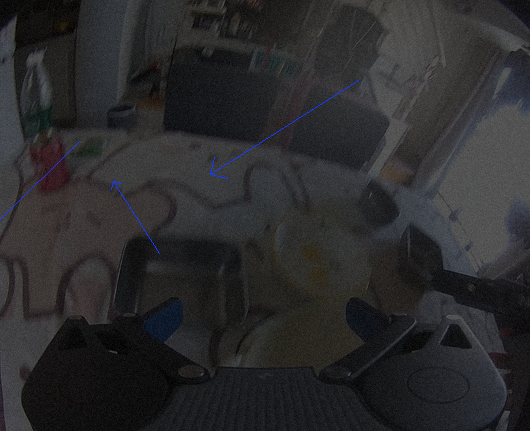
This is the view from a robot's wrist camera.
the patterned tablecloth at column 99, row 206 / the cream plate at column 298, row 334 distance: 33.3 cm
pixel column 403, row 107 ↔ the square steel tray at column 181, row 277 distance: 245.4 cm
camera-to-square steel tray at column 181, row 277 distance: 29.2 cm
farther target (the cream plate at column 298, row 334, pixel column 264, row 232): Pixel column 264, row 232
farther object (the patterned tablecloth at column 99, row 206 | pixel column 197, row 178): Pixel column 197, row 178
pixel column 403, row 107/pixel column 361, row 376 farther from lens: Pixel column 403, row 107
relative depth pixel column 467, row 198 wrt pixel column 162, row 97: 36.5 cm
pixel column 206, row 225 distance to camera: 35.8 cm
